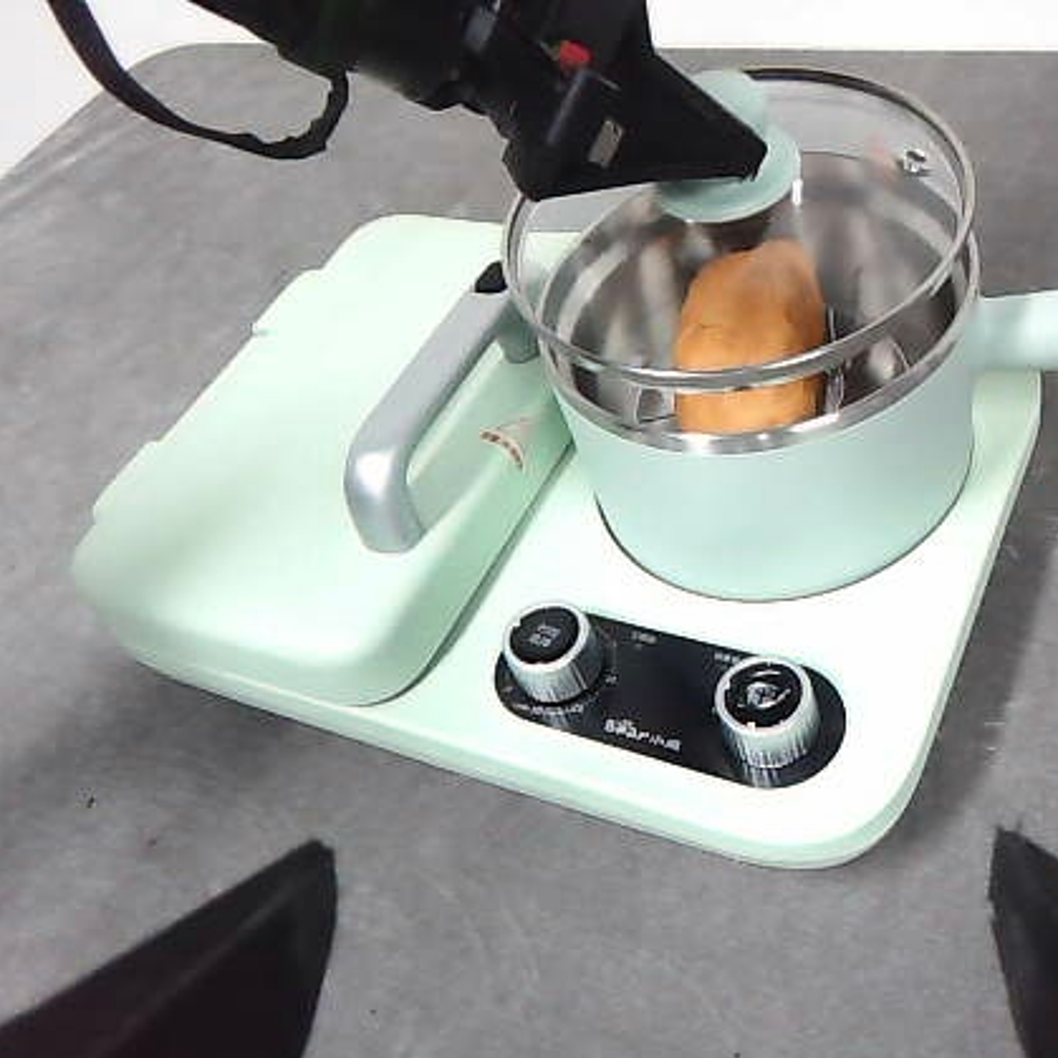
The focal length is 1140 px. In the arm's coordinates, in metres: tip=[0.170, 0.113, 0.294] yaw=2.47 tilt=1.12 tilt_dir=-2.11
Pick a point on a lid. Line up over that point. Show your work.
Lid: at (895, 178)
Spot straight below the gripper: below the image
Error right in the image: about 0.056 m
Error up in the image: about 0.328 m
Image right, in the arm's axes = (cos(yaw), sin(yaw)) = (cos(2.47), sin(2.47)) = (-0.783, 0.622)
Image up, in the arm's axes = (-sin(yaw), cos(yaw)) = (-0.622, -0.783)
Move = error right * image right + error up * image up = 0.056 * (-0.783, 0.622) + 0.328 * (-0.622, -0.783) = (-0.248, -0.222) m
New position = tip + move = (0.170, 0.113) + (-0.248, -0.222) = (-0.078, -0.109) m
Distance to move = sqrt((-0.248)^2 + (-0.222)^2) = 0.333 m
Lined up to begin with (within 0.02 m)? 0.333 >= 0.02, so no
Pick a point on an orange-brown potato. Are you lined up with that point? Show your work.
Orange-brown potato: at (751, 337)
Spot straight below the gripper: below the image
Error right in the image: about -0.003 m
Error up in the image: about 0.270 m
Image right, in the arm's axes = (cos(yaw), sin(yaw)) = (cos(2.47), sin(2.47)) = (-0.783, 0.622)
Image up, in the arm's axes = (-sin(yaw), cos(yaw)) = (-0.622, -0.783)
Move = error right * image right + error up * image up = -0.003 * (-0.783, 0.622) + 0.270 * (-0.622, -0.783) = (-0.166, -0.213) m
New position = tip + move = (0.170, 0.113) + (-0.166, -0.213) = (0.004, -0.100) m
Distance to move = sqrt((-0.166)^2 + (-0.213)^2) = 0.270 m
Lined up (within 0.02 m)? 0.270 >= 0.02, so no
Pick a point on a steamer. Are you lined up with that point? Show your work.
Steamer: at (794, 506)
Spot straight below the gripper: below the image
Error right in the image: about 0.002 m
Error up in the image: about 0.220 m
Image right, in the arm's axes = (cos(yaw), sin(yaw)) = (cos(2.47), sin(2.47)) = (-0.783, 0.622)
Image up, in the arm's axes = (-sin(yaw), cos(yaw)) = (-0.622, -0.783)
Move = error right * image right + error up * image up = 0.002 * (-0.783, 0.622) + 0.220 * (-0.622, -0.783) = (-0.138, -0.171) m
New position = tip + move = (0.170, 0.113) + (-0.138, -0.171) = (0.032, -0.058) m
Distance to move = sqrt((-0.138)^2 + (-0.171)^2) = 0.220 m
Lined up (within 0.02 m)? 0.220 >= 0.02, so no
